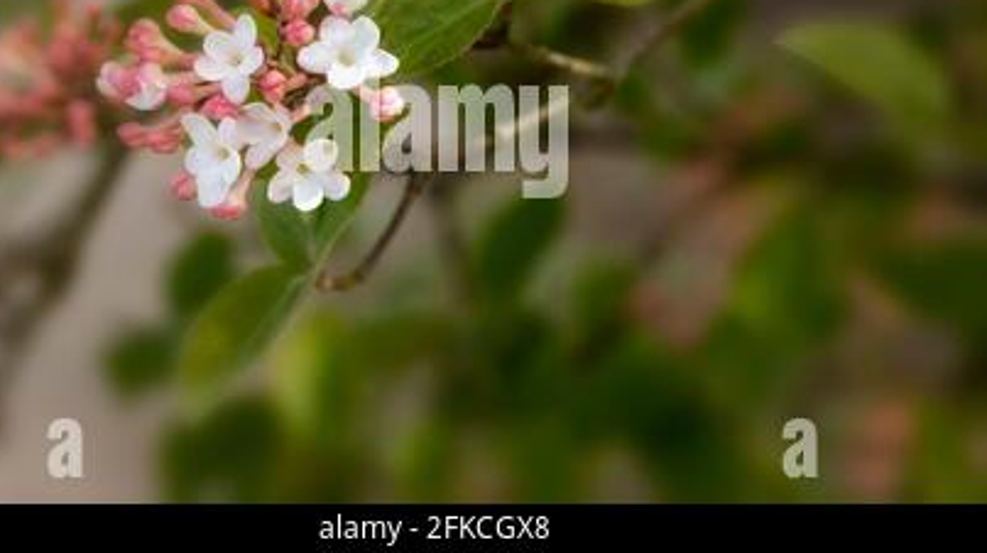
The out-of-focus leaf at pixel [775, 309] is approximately 2.1 cm in width.
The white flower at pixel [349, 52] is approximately 1.1 cm in width.
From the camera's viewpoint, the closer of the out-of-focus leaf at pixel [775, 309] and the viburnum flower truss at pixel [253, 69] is the viburnum flower truss.
